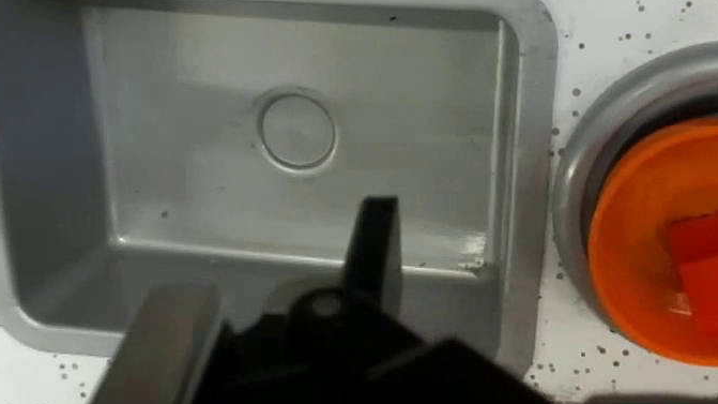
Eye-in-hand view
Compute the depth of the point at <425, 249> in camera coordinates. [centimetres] 41.1 centimetres
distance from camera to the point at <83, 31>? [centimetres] 41.6 centimetres
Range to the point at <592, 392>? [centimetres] 33.7 centimetres
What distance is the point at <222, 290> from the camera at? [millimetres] 416 millimetres
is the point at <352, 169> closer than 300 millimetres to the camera No
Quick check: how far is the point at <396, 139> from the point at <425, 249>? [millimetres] 60 millimetres
